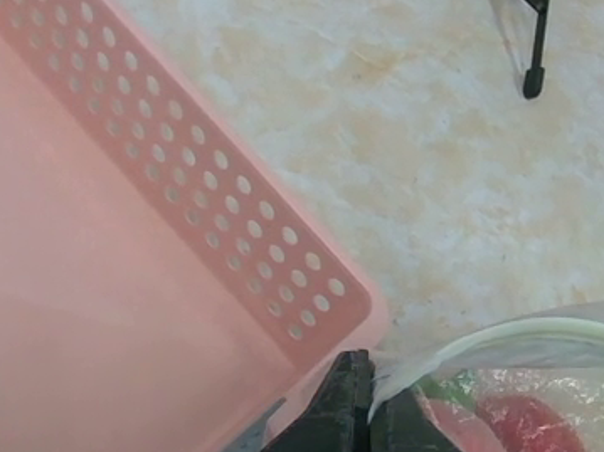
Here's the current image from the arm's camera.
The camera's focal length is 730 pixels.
Does the point at (295,321) or the point at (259,84) sit farther from the camera? The point at (259,84)
Taking depth into account, what's the distance between the point at (295,321) and the point at (12,123)? ~17.3 cm
What distance is the point at (431,209) from the camera at? ~44.7 cm
I'm wondering how far the point at (37,190) is from the point at (431,209). ~22.3 cm
Need depth of the point at (470,98) from the camera. ~51.3 cm
Which one is closer up, the point at (12,123) or the point at (424,125)? The point at (12,123)
